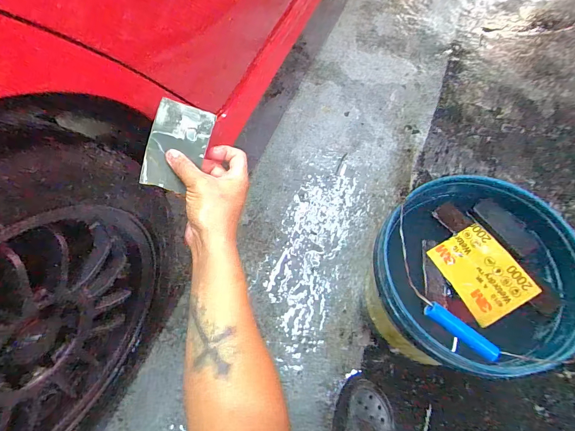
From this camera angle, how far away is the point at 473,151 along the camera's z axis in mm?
1018

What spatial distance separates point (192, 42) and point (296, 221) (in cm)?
58.7

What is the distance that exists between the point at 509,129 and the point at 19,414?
1386mm

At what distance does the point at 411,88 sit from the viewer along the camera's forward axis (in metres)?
1.124

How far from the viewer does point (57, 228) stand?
42.7 cm

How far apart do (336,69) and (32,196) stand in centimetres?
104.0

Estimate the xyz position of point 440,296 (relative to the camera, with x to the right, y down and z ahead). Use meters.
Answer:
(0.242, 0.129, 0.518)

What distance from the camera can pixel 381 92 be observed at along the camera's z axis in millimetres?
1116

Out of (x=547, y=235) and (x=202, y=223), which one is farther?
(x=547, y=235)

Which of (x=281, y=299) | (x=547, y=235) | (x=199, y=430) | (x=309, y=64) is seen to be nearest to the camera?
(x=199, y=430)

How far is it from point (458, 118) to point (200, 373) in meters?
1.098

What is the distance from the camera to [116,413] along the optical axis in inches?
27.33

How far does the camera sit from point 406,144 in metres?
0.998

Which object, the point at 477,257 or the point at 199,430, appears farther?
the point at 477,257

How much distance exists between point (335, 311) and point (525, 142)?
0.838m

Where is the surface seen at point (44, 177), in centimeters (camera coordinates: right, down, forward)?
(-28.1, -4.4, 37.7)

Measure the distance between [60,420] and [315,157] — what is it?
2.695 feet

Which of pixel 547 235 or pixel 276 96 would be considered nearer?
pixel 547 235

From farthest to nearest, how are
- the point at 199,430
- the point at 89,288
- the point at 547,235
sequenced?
the point at 547,235, the point at 89,288, the point at 199,430

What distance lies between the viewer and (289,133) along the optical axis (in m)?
1.019

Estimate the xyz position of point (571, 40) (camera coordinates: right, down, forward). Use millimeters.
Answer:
(1120, -692, 1290)

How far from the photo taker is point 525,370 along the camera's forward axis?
479 millimetres

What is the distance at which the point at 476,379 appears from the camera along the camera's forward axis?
0.697 m
